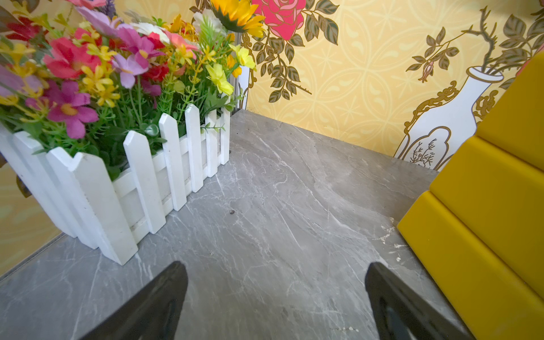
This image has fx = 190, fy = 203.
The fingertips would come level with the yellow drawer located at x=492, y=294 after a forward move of 2 inches.
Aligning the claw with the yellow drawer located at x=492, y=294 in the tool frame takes 8 inches to the right and 4 inches down.
